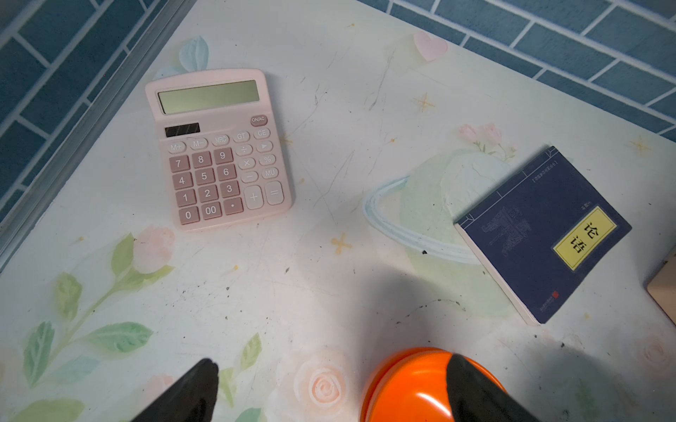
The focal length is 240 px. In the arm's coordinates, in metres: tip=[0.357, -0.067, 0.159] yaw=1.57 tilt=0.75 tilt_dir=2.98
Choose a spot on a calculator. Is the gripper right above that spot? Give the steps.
Calculator: pixel (219, 146)
Spot straight below the gripper: (310, 316)
Gap right in the picture ≈ -0.098 m
Gap up in the picture ≈ 0.157 m
Picture right, in the arm's axes = (cos(yaw), sin(yaw)) = (cos(1.57), sin(1.57)) = (0.001, 1.000)
Picture up, in the arm's axes = (-sin(yaw), cos(yaw)) = (-1.000, 0.001)
Move = gap right × picture right + gap up × picture up = -0.098 × (0.001, 1.000) + 0.157 × (-1.000, 0.001) = (-0.157, -0.098) m
New position = tip + move = (0.357, -0.067) + (-0.157, -0.098) = (0.200, -0.165) m
Distance to move = √((-0.157)² + (-0.098)²) = 0.185 m
Lined up (within 0.02 m)? 0.185 ≥ 0.02, so no
